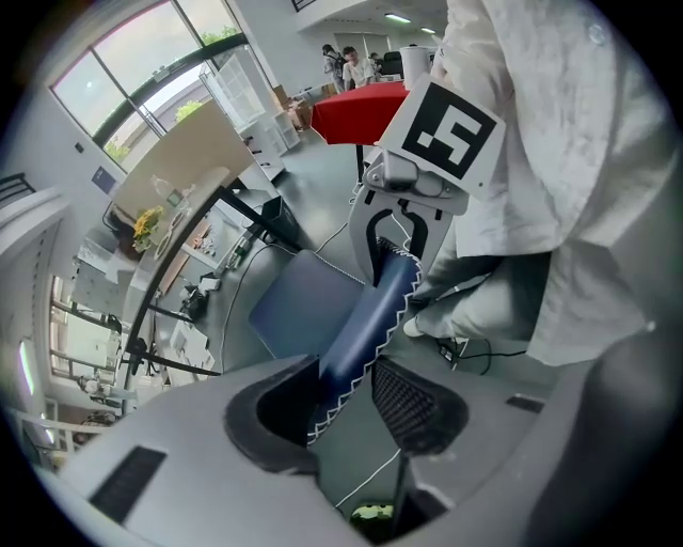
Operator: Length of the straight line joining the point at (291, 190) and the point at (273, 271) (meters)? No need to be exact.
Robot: 1.03 meters.
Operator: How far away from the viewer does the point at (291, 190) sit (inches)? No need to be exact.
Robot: 66 inches.
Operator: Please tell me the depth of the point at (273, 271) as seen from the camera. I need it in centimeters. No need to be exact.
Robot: 126 centimeters.
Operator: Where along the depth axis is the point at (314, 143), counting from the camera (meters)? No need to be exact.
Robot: 2.17 meters.
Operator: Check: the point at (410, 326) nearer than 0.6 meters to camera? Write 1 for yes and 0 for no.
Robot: 0
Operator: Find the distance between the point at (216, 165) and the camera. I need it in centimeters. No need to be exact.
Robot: 92 centimeters.
